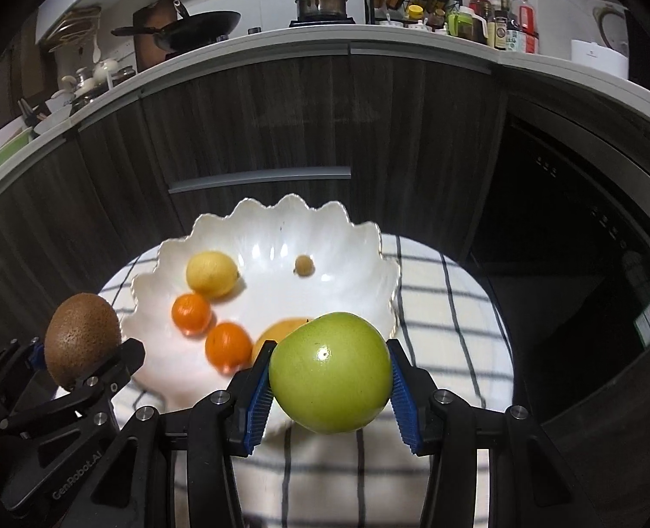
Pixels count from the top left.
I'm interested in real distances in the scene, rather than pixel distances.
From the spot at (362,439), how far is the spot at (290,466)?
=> 0.067 m
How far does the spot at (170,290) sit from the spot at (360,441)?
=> 0.265 m
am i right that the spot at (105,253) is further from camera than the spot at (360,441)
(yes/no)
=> yes
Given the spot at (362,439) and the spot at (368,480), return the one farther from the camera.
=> the spot at (362,439)
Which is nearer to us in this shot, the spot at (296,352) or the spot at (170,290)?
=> the spot at (296,352)
